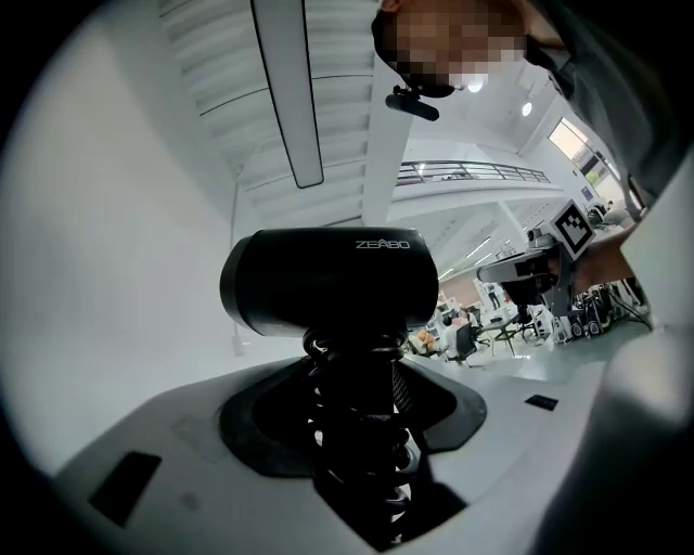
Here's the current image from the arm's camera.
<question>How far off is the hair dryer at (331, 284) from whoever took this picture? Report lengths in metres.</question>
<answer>0.10</answer>
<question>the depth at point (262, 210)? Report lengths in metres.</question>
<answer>1.37</answer>
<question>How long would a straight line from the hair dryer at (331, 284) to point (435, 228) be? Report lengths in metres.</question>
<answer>3.22</answer>
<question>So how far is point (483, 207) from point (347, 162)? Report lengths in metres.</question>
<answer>2.26</answer>
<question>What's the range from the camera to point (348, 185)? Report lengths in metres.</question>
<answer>1.42</answer>
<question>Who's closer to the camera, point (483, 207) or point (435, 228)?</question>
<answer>point (483, 207)</answer>
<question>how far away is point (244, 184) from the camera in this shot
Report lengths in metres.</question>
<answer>1.06</answer>
